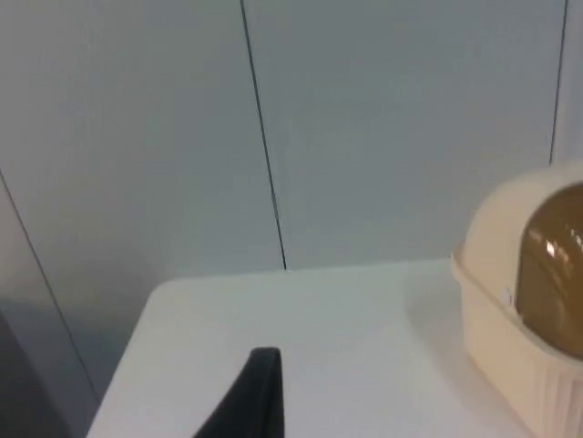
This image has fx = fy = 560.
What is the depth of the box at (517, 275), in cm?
58.4
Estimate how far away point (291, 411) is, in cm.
63.5
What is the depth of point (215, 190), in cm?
82.7
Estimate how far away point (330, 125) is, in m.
0.772
